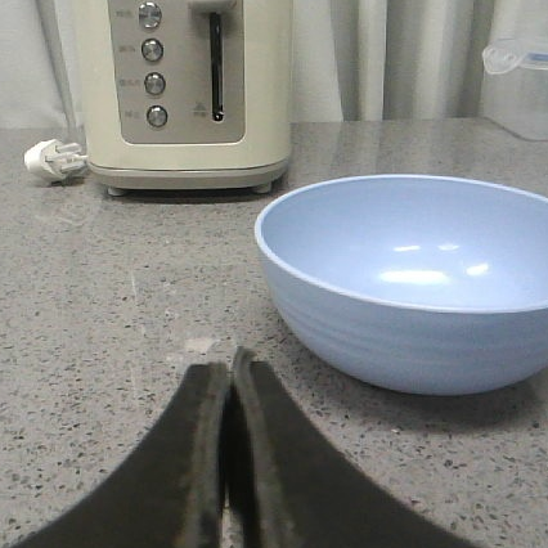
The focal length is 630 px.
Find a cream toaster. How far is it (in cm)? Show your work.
Position in the image: (185, 82)
Edge pixels: (81, 86), (290, 86)
Size in the image = 290 - 81 = 209 px
Physical size ~ 13.8 cm
Depth = focal length * physical size / size in the image = 630 * 13.8 / 209 = 41.6 cm
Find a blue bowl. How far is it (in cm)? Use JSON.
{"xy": [439, 278], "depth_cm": 30.1}
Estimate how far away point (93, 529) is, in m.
0.066
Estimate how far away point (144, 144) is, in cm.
42.2
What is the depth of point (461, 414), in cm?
23.3
